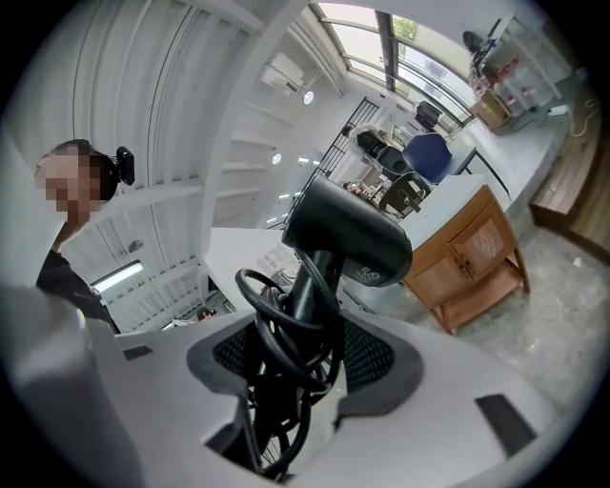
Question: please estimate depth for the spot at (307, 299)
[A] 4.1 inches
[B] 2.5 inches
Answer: [A]

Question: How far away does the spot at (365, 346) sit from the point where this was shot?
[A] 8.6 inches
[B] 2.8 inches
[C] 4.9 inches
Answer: [B]

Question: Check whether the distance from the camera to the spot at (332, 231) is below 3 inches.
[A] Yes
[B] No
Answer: [B]

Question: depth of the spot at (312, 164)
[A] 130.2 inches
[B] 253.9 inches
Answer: [B]

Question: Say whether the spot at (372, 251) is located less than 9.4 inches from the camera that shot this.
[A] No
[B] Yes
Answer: [B]

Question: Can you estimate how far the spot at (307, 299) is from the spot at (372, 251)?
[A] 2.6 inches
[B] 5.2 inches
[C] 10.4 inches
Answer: [A]

